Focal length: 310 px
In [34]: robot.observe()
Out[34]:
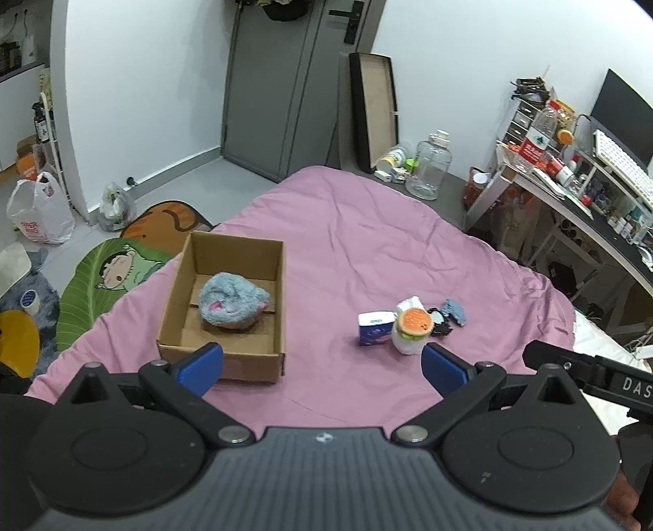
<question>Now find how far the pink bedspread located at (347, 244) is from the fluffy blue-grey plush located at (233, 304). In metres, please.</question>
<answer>0.294</answer>
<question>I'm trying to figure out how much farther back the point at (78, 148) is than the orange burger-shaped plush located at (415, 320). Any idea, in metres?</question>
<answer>0.431</answer>
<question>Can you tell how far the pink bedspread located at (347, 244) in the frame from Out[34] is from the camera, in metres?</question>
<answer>0.622</answer>
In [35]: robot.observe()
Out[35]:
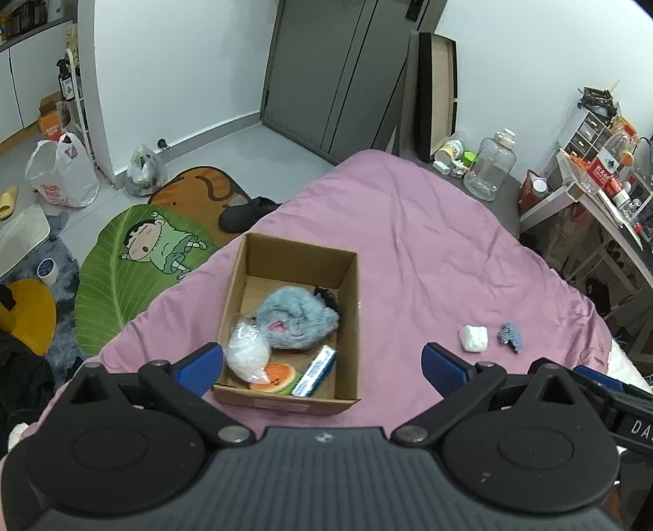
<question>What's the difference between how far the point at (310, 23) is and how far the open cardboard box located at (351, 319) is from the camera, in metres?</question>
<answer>0.682</answer>
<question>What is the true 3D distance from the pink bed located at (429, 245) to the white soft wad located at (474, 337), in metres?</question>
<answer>0.212</answer>
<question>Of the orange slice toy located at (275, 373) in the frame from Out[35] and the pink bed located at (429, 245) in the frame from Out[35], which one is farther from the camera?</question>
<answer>pink bed</answer>
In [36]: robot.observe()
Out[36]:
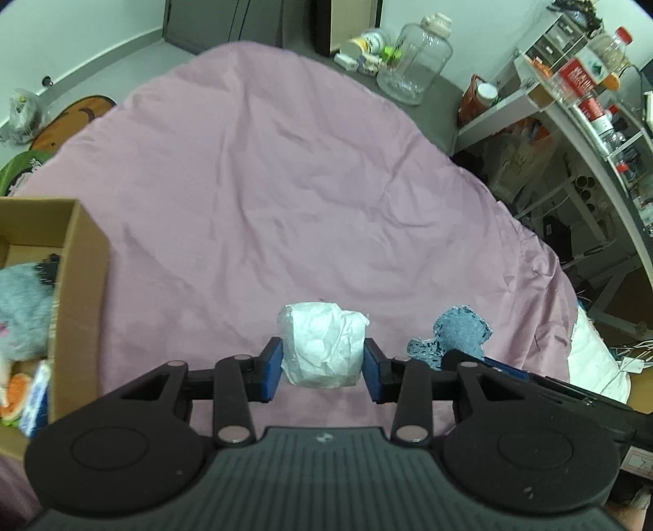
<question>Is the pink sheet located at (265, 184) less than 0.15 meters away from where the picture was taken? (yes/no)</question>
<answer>No.</answer>
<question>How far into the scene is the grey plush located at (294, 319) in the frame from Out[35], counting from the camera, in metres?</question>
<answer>0.363</answer>
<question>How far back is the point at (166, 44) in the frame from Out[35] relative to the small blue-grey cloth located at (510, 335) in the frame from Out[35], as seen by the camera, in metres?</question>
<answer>0.346</answer>
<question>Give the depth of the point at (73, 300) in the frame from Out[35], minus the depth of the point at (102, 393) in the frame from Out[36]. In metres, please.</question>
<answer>0.544</answer>
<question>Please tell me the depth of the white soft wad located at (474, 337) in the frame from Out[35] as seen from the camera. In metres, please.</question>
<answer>0.432</answer>
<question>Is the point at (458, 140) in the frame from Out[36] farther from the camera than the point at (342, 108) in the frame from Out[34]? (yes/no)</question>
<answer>No.</answer>
